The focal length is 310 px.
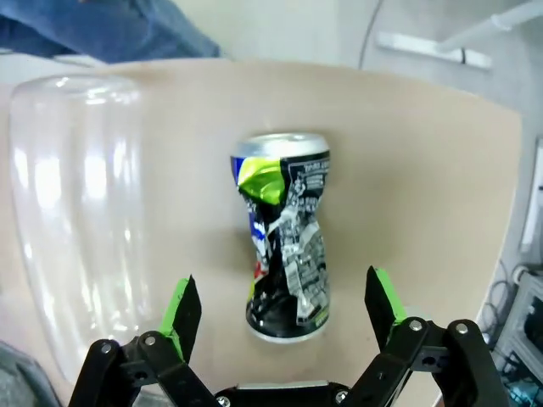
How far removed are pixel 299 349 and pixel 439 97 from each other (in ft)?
0.674

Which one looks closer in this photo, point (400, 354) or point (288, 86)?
point (400, 354)

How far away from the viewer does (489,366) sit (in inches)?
2.63

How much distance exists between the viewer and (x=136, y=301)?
0.716 ft

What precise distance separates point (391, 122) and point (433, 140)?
1.24 inches

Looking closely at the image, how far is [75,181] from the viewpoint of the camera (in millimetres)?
196

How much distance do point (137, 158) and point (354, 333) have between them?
0.652 ft

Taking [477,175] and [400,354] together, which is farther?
[477,175]

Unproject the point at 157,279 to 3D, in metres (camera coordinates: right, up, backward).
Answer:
(-0.084, -0.051, -0.211)

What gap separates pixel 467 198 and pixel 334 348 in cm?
14.7

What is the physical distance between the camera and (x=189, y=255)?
20.4cm

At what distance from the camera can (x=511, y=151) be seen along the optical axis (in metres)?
0.170

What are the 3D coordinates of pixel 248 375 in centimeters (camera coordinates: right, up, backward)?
(-2.0, -13.7, -23.0)

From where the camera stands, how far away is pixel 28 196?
0.666 ft

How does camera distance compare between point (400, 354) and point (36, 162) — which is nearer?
point (400, 354)

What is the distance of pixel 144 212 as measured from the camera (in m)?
0.199

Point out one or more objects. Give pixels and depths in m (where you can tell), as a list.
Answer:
- clear plastic bottle (76, 212)
- black crushed can (285, 246): 0.151 m

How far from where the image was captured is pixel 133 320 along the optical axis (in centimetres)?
22.4
